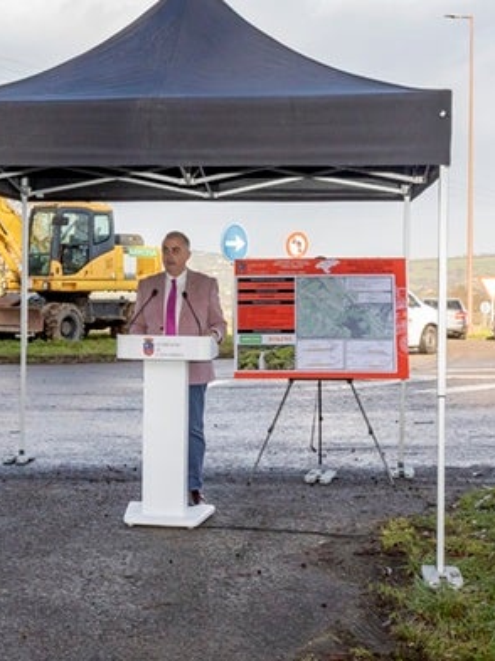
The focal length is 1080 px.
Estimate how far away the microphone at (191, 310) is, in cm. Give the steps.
Edges: (184, 290), (201, 334)
Physical size parallel to the image plane ≈ 33.2 cm
Size in pixels = √((201 − 184)² + (334 − 290)²) = 47 px
Distance from the camera = focal length × physical size ÷ size in pixels = 1080 × 33.2 ÷ 47 = 762.9 cm
